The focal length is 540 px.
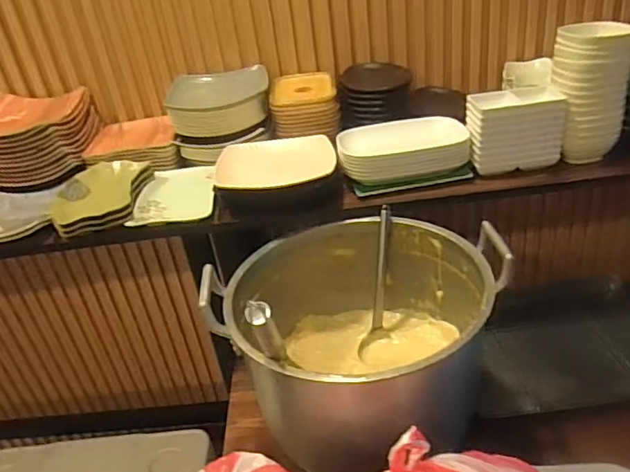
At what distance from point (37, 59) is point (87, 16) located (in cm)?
15.1

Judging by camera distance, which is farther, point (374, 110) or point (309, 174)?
point (374, 110)

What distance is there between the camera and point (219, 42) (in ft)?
3.756

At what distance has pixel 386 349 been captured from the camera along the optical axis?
3.060 feet

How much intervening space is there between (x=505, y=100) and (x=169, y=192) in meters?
0.615

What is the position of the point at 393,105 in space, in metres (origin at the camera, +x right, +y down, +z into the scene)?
(0.153, -0.255, 1.047)

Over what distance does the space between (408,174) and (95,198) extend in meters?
0.573

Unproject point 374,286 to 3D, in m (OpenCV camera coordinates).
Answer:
(0.107, 0.091, 0.955)

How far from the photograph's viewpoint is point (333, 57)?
116.6cm

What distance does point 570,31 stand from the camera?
0.860 meters

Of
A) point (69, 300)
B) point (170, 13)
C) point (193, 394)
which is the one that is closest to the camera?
point (69, 300)

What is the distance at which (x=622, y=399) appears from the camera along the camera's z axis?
89.6 centimetres

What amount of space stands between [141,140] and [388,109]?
0.536 metres

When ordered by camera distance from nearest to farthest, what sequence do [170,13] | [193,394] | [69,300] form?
[69,300], [193,394], [170,13]

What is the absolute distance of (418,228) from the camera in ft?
2.857

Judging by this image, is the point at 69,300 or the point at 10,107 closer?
the point at 69,300

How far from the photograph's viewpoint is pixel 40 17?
1.113m

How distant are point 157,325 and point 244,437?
24.1cm

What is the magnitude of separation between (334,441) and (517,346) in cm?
41.7

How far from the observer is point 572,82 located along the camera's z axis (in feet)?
2.817

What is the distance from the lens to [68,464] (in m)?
1.271

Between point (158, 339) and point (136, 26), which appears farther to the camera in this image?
point (136, 26)

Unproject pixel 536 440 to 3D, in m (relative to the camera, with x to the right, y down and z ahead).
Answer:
(0.328, 0.302, 0.792)
